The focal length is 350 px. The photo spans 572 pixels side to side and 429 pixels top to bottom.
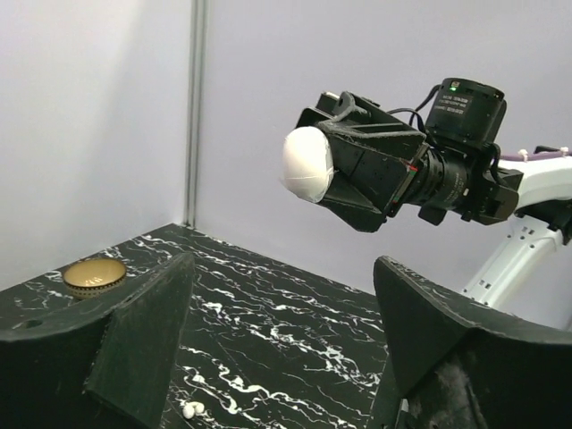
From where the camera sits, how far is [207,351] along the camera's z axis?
0.60 m

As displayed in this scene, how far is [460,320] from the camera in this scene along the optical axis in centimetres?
8.1

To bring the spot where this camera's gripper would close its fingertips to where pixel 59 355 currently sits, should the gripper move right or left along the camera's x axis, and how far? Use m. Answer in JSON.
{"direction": "left", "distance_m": 0.039}

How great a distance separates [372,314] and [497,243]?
1.037 feet

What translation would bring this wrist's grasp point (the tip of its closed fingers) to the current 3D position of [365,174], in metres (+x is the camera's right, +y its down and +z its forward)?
(0.061, -0.052, 0.117)

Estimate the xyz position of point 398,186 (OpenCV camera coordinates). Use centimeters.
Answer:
(8.2, -2.3, 25.6)

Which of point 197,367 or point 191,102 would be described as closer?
point 197,367

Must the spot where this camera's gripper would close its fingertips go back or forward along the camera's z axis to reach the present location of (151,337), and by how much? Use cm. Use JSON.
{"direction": "back", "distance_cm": 4.4}

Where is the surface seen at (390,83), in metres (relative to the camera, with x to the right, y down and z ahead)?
(0.226, -0.295, 0.762)

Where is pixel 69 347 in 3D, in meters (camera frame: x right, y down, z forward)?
(-0.041, 0.025, 0.065)

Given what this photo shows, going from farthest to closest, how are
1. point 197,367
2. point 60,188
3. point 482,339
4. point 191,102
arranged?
point 191,102 → point 60,188 → point 197,367 → point 482,339

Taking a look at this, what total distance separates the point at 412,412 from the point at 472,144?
10.85 inches

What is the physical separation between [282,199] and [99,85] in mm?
505

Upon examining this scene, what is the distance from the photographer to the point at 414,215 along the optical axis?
0.82 meters

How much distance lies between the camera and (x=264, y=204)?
0.99m

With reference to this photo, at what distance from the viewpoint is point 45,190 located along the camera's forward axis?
0.69m

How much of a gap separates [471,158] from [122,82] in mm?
751

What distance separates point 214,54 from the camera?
92.8 cm

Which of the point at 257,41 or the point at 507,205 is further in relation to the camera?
the point at 257,41

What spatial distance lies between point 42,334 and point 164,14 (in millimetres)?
951

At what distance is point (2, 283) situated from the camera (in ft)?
2.19

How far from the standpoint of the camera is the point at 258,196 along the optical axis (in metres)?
0.99

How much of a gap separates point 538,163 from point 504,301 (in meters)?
0.21

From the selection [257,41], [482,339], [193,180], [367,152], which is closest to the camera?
[482,339]

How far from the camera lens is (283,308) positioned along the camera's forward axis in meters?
0.74

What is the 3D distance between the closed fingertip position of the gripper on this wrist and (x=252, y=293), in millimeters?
650

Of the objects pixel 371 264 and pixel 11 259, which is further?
pixel 371 264
